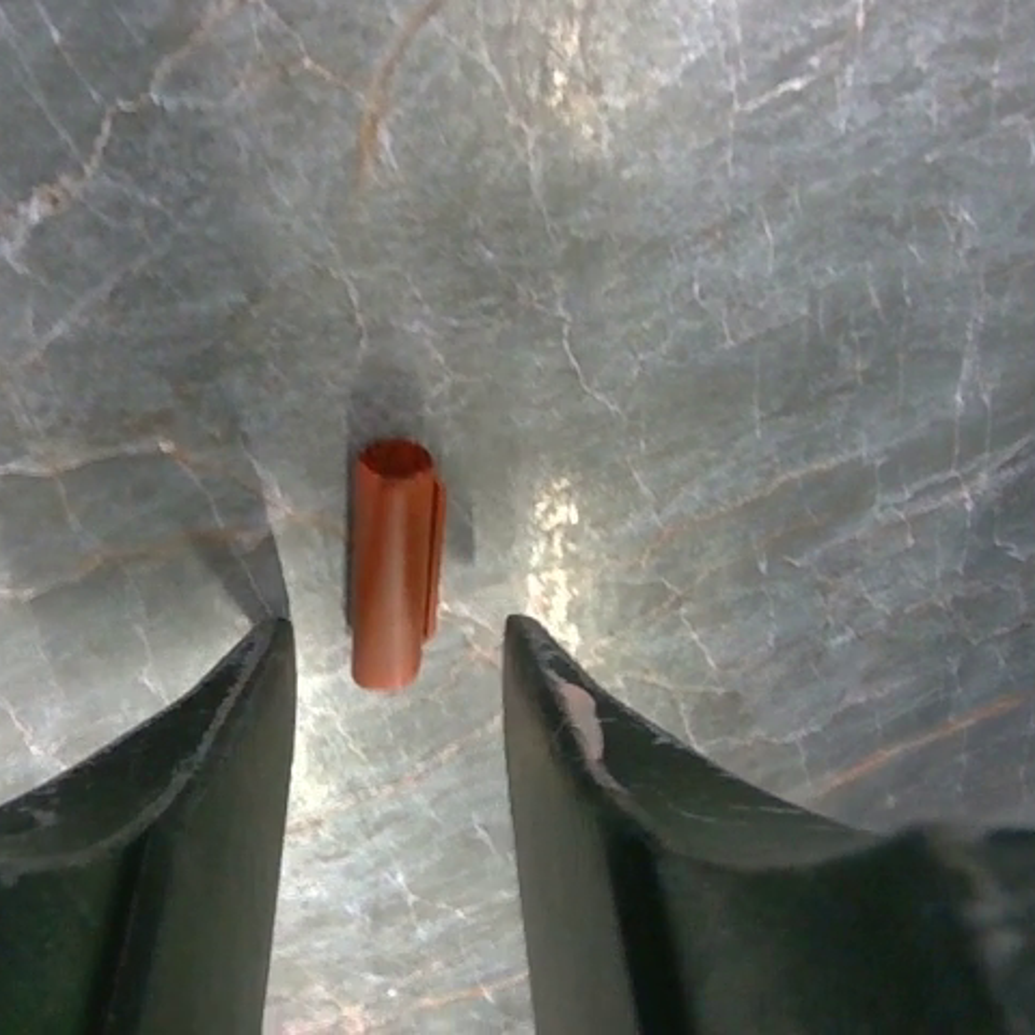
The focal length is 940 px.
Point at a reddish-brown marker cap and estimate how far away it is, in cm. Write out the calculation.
Location: (397, 494)
Edges: (352, 564), (438, 564)
Size in pixels = 438 − 352 = 86 px
Real size ≈ 1.3 cm
Distance = focal length × real size ÷ size in pixels = 940 × 1.3 ÷ 86 = 14.2 cm
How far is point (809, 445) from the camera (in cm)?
15.5
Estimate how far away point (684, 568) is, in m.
0.167
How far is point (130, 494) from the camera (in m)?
0.129
